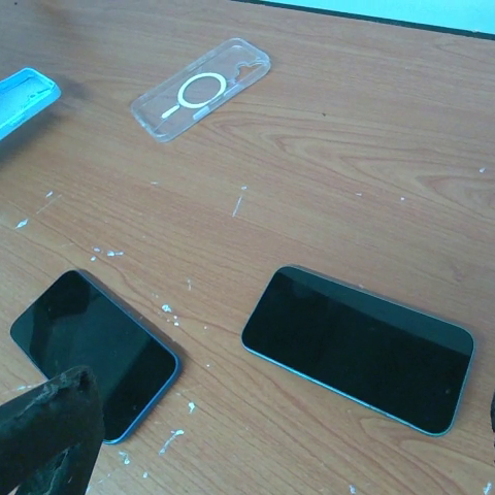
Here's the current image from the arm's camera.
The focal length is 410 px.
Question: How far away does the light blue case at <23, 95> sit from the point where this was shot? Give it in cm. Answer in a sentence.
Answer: The light blue case at <23, 95> has a depth from the camera of 44.7 cm.

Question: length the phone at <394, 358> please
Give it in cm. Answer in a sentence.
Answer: In real life, the phone at <394, 358> is about 14.6 cm long.

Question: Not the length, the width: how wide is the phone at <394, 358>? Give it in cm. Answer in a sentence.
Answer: A grasp on the phone at <394, 358> requires a jaw opening of about 7.0 cm.

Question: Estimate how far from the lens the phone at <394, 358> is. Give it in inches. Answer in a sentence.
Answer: The estimated depth of the phone at <394, 358> from the camera is 10.3 in.

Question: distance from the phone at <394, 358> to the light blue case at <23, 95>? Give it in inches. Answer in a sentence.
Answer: A string stretched from the phone at <394, 358> to the light blue case at <23, 95> would measure 18.8 in.

